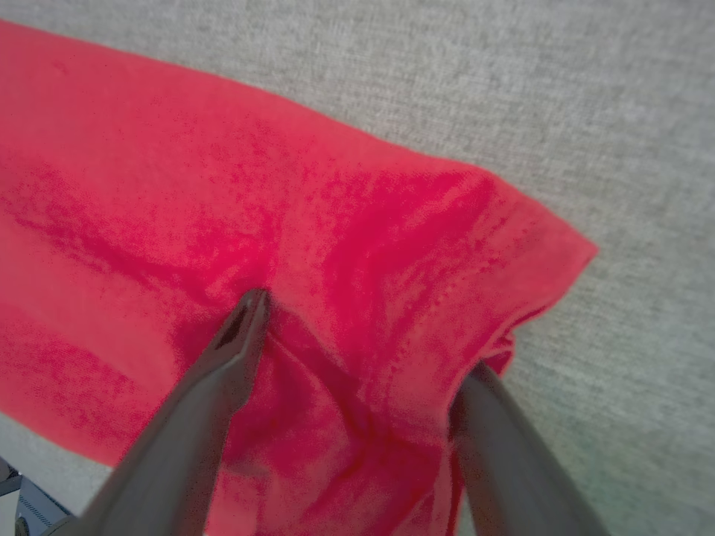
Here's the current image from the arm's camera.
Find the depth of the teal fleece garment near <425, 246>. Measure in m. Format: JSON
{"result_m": null}
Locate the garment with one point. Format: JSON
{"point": [110, 186]}
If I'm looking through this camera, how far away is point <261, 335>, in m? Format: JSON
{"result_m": 0.094}
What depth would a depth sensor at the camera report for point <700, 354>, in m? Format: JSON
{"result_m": 0.081}
